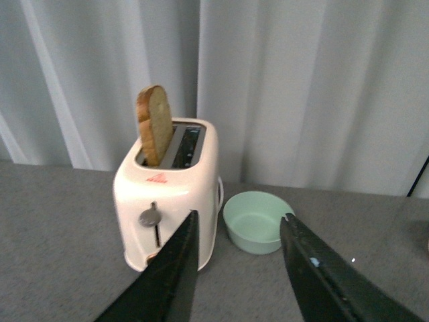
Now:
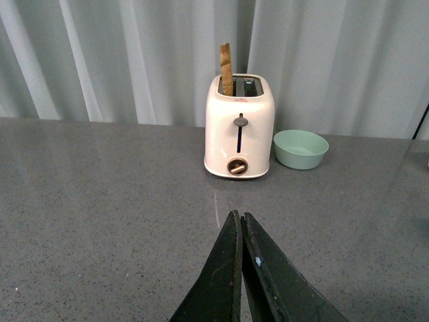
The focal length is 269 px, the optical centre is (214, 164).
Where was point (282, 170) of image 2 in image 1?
[232, 254]
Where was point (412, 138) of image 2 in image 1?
[408, 194]
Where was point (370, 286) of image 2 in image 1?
out of view
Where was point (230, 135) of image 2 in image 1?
[143, 227]
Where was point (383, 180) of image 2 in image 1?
[367, 273]
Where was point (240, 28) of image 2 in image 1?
[185, 59]
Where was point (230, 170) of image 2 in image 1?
hidden
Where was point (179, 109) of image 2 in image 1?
[121, 151]
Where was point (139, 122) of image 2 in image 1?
[74, 165]
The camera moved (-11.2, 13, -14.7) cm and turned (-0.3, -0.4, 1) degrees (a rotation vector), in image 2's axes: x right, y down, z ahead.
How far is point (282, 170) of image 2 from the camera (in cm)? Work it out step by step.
Match in image 1: (232, 254)
Lens distortion: small
Without the rotation = (232, 254) rotated by (0.3, 0.4, -1) degrees = (235, 252)
Disparity in y = 252 - 170 = 82 px
Pixels from centre = 252 - 164 = 88 px
Depth = (focal length * move down - pixels from centre * move ahead) / disparity = (269 * 13 - 88 * (-14.7)) / 82 = (3497 - (-1293.6)) / 82 = 4790.6 / 82 = 58.4 cm
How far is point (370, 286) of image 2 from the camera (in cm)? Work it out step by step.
Match in image 1: out of view, so can't triangulate
Depth by eye ≈ 34.8 cm
